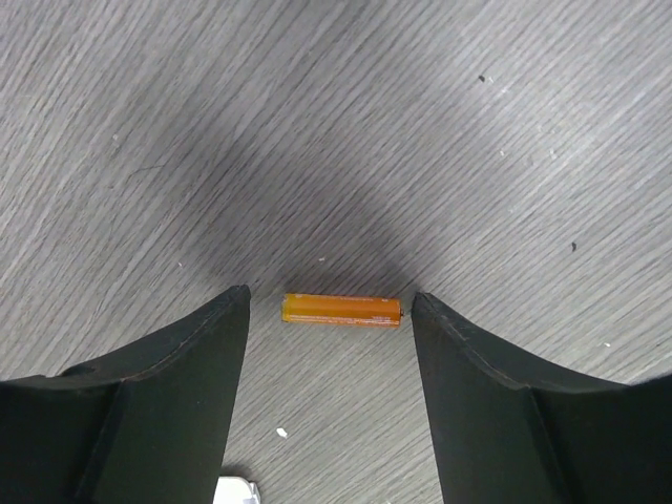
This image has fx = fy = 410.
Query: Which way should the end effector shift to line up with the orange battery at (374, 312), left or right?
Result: right
